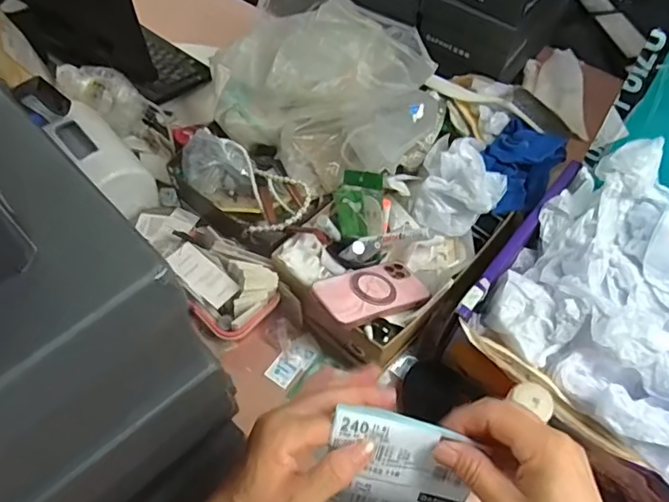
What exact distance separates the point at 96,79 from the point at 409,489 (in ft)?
2.46

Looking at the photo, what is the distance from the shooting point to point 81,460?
0.879 ft

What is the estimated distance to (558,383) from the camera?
1.734 ft

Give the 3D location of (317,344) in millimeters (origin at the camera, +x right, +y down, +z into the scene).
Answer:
(-23, 124, 692)

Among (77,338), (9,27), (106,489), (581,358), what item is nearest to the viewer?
(77,338)

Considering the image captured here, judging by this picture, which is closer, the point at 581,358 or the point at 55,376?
the point at 55,376

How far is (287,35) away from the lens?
0.76 metres

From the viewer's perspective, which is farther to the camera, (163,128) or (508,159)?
(163,128)

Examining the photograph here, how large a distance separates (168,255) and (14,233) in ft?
1.62

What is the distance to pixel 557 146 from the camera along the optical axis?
2.287 ft

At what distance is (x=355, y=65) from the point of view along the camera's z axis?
68.4cm

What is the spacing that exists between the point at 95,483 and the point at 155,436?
0.04 meters

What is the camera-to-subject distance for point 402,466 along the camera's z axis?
1.137 feet

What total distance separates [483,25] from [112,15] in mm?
564

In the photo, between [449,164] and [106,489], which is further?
[449,164]

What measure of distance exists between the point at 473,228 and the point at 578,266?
17.1cm

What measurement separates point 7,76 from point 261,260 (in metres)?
0.42

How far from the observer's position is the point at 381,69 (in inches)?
27.83

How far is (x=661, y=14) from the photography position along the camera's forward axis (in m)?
1.96

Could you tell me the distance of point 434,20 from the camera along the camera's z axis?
33.32 inches

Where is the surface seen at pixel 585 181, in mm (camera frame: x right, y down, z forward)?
(321, -88, 671)

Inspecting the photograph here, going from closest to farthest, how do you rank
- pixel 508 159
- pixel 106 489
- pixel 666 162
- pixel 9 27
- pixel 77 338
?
1. pixel 77 338
2. pixel 106 489
3. pixel 666 162
4. pixel 508 159
5. pixel 9 27

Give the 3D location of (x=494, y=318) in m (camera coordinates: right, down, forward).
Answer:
(0.171, 0.072, 0.560)
